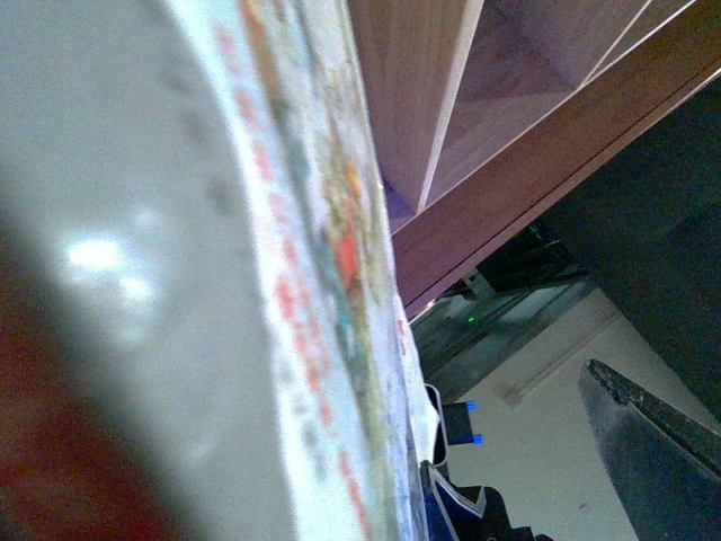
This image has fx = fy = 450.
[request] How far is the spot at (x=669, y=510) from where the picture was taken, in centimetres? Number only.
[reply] 7.7
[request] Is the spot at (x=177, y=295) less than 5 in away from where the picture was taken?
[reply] Yes.
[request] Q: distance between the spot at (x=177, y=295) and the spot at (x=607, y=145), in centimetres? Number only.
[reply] 88.1
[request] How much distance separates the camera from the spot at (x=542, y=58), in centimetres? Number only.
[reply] 70.4
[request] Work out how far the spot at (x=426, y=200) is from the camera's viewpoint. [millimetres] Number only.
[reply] 655
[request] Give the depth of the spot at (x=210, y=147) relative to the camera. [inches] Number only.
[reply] 2.8
